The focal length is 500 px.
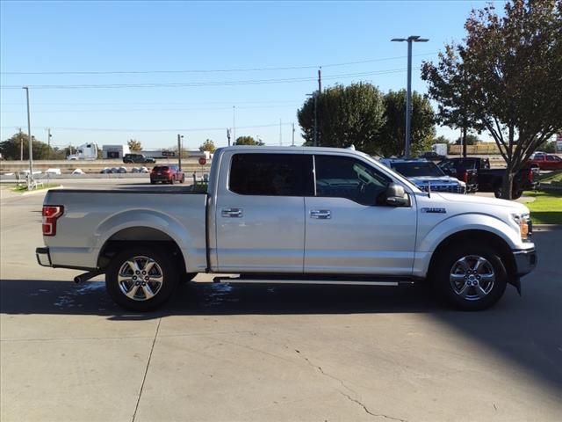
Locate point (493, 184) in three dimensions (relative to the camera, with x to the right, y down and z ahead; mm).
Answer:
(10063, -1266, 23734)

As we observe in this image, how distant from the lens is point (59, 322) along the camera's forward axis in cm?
562

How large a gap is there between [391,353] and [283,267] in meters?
1.67

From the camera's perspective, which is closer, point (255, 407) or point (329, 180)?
point (255, 407)

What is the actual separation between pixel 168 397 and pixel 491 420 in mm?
2314

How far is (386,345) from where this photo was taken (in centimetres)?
479

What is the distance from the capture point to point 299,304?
6.25 m

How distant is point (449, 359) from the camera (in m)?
4.46

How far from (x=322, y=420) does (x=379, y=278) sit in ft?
8.60

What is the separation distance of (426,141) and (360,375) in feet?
158

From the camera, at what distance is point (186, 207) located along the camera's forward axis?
573 cm

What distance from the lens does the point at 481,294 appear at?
19.0 feet

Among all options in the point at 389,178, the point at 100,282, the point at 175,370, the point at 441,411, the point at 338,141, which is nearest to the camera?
the point at 441,411

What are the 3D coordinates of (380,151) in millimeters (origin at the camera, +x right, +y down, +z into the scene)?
(9730, -5787, 49031)

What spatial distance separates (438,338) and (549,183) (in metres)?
29.9

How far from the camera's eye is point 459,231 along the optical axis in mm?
5727

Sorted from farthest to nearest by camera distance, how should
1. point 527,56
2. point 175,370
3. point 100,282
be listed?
point 527,56, point 100,282, point 175,370

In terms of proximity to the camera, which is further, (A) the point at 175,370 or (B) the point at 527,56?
(B) the point at 527,56

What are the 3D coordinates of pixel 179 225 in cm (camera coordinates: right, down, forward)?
(-116, 17, 573)

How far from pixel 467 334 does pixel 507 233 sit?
140cm

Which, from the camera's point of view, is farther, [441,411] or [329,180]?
[329,180]

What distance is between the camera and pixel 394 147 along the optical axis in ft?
156

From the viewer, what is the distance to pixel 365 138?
152 ft
